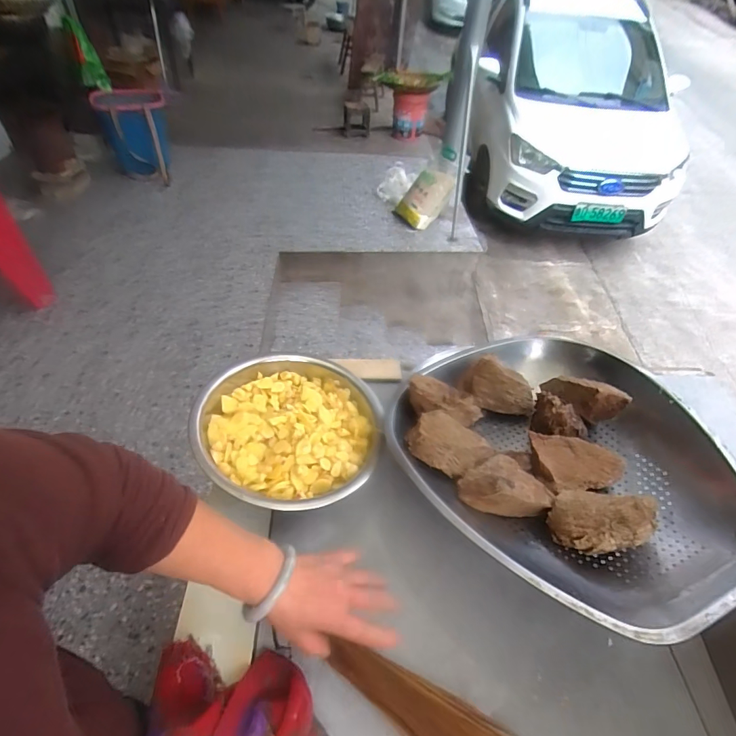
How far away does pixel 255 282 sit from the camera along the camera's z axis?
2.249 m

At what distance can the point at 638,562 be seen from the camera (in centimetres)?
46.7

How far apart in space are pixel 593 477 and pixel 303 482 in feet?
1.287

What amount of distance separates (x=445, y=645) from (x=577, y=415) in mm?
364

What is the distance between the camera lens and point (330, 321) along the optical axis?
242.3 cm

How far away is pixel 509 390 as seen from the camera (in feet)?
2.165

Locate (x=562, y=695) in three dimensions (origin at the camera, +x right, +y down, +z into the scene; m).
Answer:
(0.231, 0.388, 0.492)

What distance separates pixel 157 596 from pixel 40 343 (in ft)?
4.148

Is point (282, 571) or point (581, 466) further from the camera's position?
point (581, 466)

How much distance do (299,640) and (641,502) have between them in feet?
1.337

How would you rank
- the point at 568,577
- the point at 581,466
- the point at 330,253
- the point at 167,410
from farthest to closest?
the point at 330,253
the point at 167,410
the point at 581,466
the point at 568,577

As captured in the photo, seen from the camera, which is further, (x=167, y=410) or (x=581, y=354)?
(x=167, y=410)

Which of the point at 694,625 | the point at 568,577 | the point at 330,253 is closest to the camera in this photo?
the point at 694,625

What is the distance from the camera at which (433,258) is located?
271.6 cm

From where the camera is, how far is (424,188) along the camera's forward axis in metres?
2.705

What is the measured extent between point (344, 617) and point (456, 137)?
2.774 meters

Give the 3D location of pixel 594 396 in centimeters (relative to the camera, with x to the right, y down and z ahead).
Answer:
(32.1, 4.1, 59.8)

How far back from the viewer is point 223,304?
2125mm

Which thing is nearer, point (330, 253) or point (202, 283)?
point (202, 283)

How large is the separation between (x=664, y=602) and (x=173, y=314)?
82.50 inches

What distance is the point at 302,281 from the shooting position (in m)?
2.668

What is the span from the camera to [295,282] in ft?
8.631

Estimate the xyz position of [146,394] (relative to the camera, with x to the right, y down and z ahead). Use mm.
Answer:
(-855, 104, 1646)
